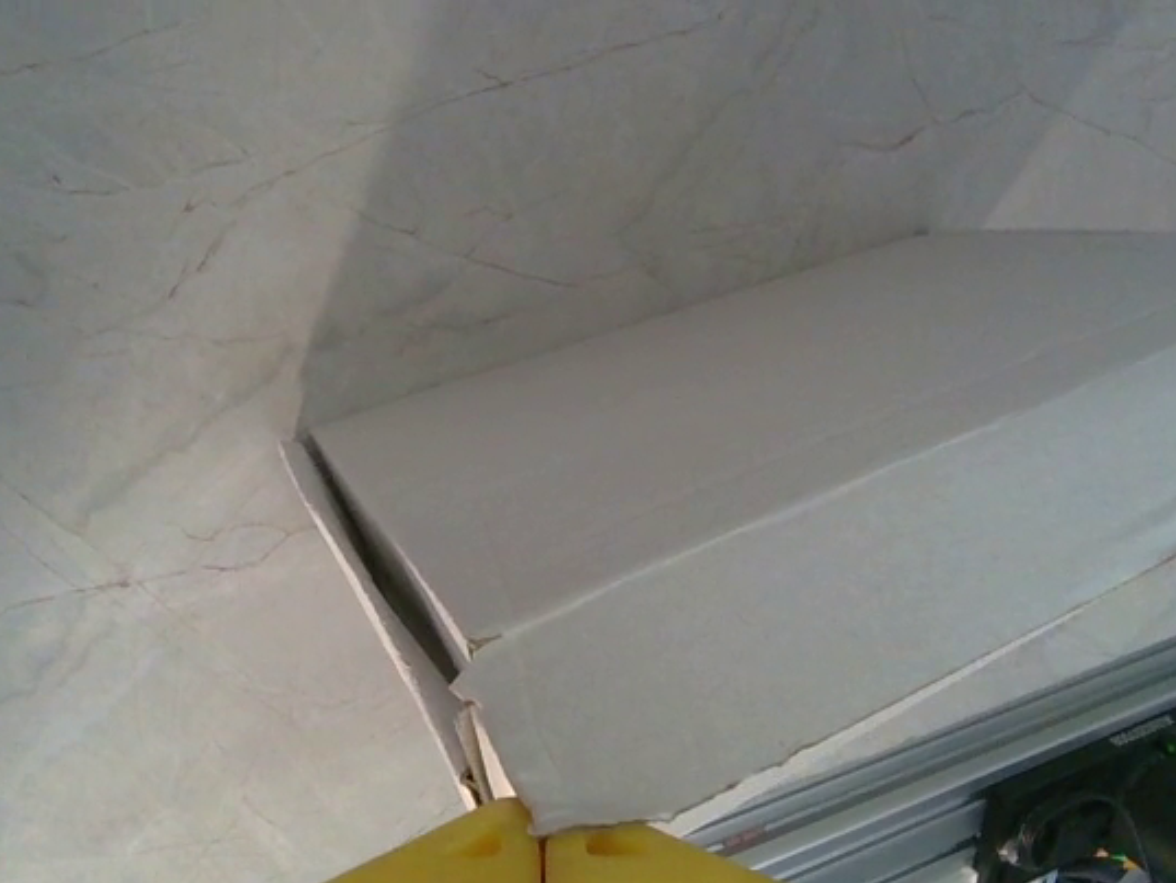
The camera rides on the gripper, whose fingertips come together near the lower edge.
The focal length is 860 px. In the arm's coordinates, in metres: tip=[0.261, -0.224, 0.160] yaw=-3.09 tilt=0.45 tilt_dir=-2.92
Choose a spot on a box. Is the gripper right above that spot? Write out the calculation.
Box: pixel (653, 557)
Going straight down, the gripper lands at: (309, 496)
Error right in the image ≈ 0.022 m
Error up in the image ≈ 0.024 m, after correcting for the viewing angle (in raw pixels, the point is below the landing spot)
Image right, in the arm's axes = (cos(yaw), sin(yaw)) = (cos(-3.09), sin(-3.09)) = (-0.999, -0.052)
Image up, in the arm's axes = (-sin(yaw), cos(yaw)) = (0.052, -0.999)
Move = error right × image right + error up × image up = 0.022 × (-0.999, -0.052) + 0.024 × (0.052, -0.999) = (-0.021, -0.025) m
Target = tip + move = (0.261, -0.224) + (-0.021, -0.025) = (0.240, -0.249) m
Length of the move = √((-0.021)² + (-0.025)²) = 0.033 m
Lined up (within 0.02 m)? 0.033 ≥ 0.02, so no
